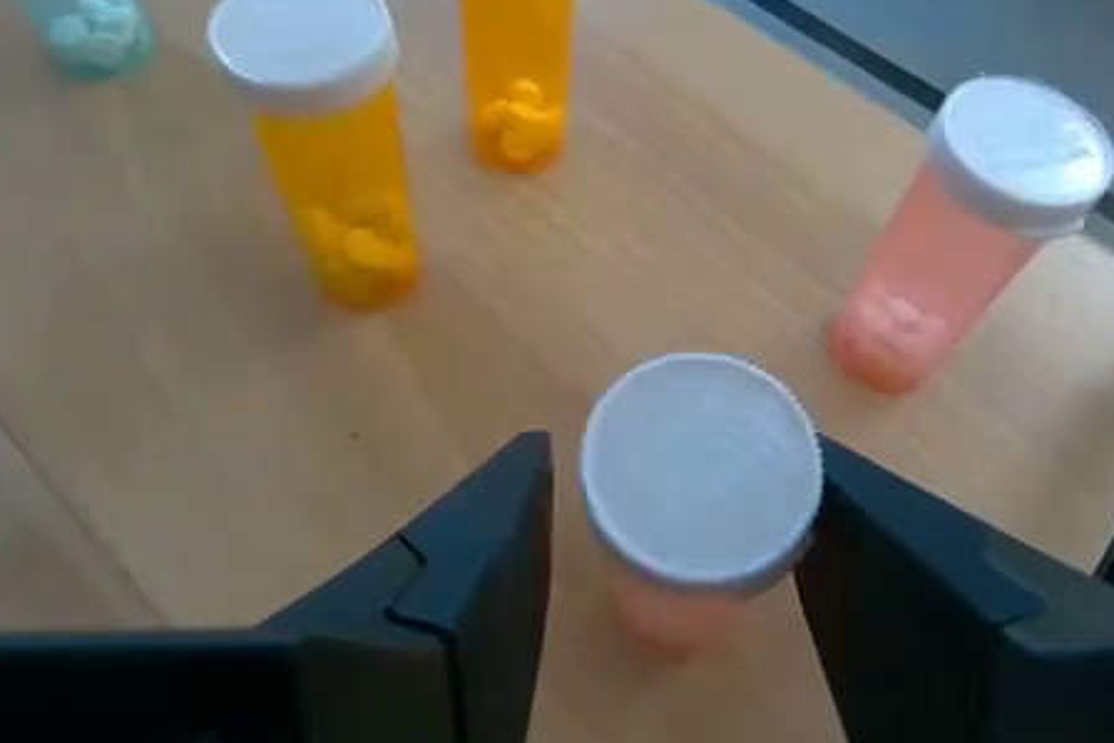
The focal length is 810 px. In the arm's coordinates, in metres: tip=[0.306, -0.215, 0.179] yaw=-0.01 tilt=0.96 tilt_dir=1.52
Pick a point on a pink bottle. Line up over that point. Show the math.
Pink bottle: at (697, 480)
Where the gripper would land: (681, 460)
Offset right in the picture ≈ -0.002 m
Offset up in the picture ≈ -0.011 m
Picture right, in the arm's axes = (cos(yaw), sin(yaw)) = (cos(-0.01), sin(-0.01)) = (1.000, -0.010)
Picture up, in the arm's axes = (-sin(yaw), cos(yaw)) = (0.010, 1.000)
Move = offset right × picture right + offset up × picture up = -0.002 × (1.000, -0.010) + (-0.011) × (0.010, 1.000) = (-0.002, -0.011) m
Goal = tip + move = (0.306, -0.215) + (-0.002, -0.011) = (0.304, -0.226) m
Length of the move = √((-0.002)² + (-0.011)²) = 0.011 m
Lined up before the move (within 0.02 m)? 0.011 < 0.02, so yes
